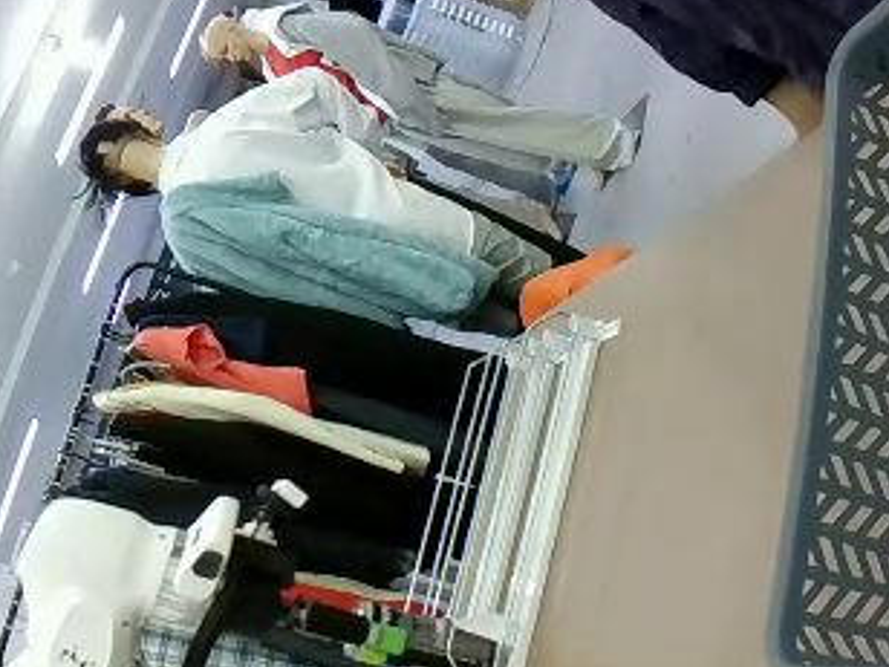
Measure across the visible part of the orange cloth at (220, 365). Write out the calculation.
Real size ≈ 35.7 cm
Edge pixels: (141, 329), (309, 406)
Apparent size = √((309 - 141)² + (406 - 329)²) = 185 px
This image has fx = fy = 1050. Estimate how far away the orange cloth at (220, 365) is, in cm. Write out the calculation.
Distance = focal length · real size / apparent size = 1050 · 35.7 / 185 = 202.6 cm
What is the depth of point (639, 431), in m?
0.877
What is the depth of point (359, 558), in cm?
196.5
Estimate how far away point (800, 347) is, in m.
0.664
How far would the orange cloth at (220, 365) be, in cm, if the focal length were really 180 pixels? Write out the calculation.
Distance = focal length · real size / apparent size = 180 · 35.7 / 185 = 34.7 cm
